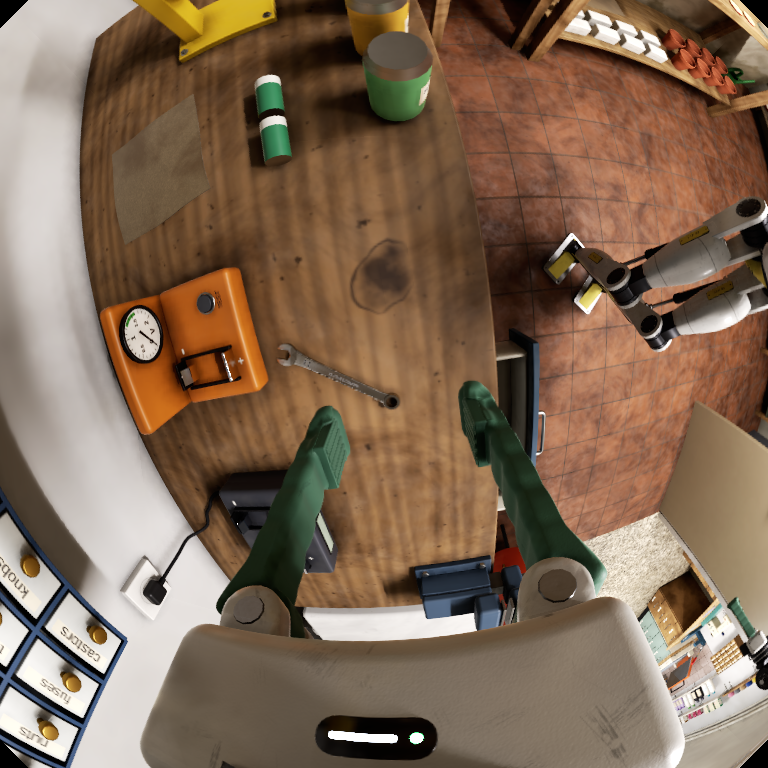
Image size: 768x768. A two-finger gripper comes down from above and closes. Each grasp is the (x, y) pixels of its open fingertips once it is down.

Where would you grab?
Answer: [[259, 149], [299, 137]]

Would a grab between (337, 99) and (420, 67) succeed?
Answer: No

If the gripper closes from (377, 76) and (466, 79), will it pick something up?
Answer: No

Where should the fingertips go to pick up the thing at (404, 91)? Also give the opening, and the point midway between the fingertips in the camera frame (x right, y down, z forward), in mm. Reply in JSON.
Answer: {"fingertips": [[353, 71], [441, 72]], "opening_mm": 86, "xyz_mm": [13, -303, 196]}

